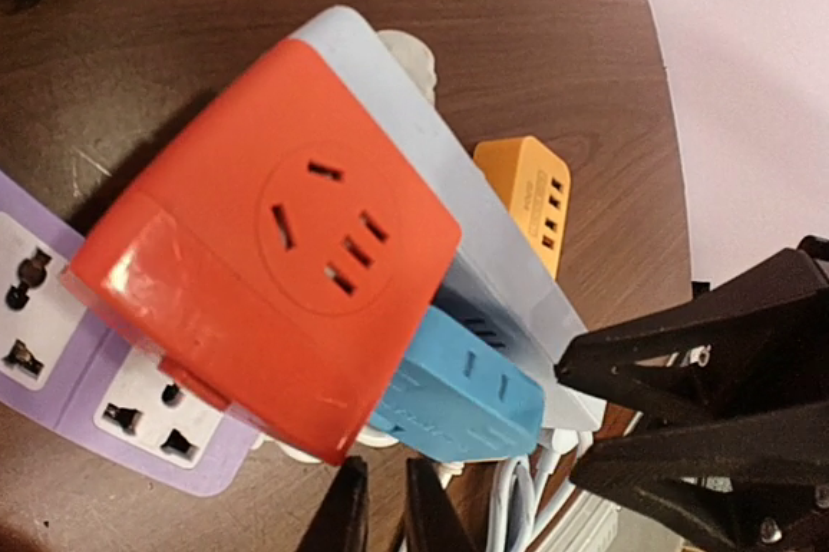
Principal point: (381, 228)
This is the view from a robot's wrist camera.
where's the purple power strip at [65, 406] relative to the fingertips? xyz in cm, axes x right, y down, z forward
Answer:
(-8.2, -0.7, 0.6)
